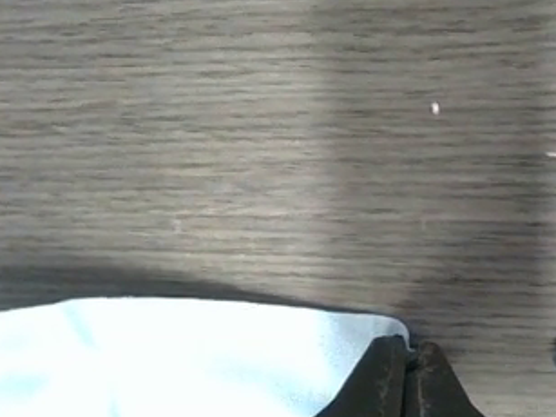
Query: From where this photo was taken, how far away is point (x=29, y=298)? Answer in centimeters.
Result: 17
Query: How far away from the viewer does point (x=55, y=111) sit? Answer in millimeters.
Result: 152
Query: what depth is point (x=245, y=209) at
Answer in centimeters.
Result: 15
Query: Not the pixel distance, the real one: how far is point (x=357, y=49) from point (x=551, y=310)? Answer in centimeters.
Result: 6
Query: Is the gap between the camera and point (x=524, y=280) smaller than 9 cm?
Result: no
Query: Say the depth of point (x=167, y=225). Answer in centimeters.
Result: 15
